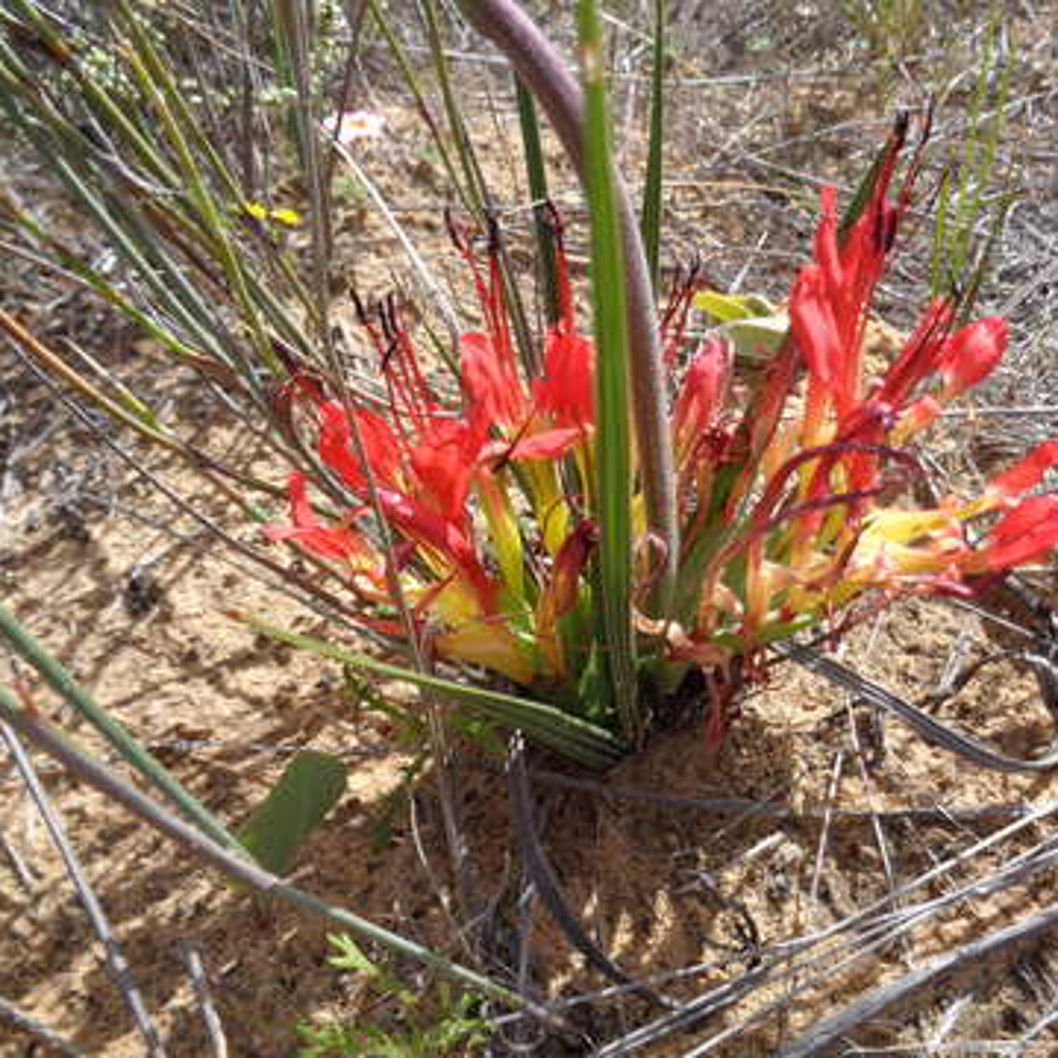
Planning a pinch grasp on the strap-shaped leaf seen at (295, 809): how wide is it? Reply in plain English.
The width of the strap-shaped leaf seen at (295, 809) is 0.011 meters.
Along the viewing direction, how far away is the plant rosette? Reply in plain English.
The plant rosette appears at a camera distance of 0.288 meters.
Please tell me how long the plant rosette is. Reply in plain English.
The longest side of the plant rosette is approximately 0.149 meters.
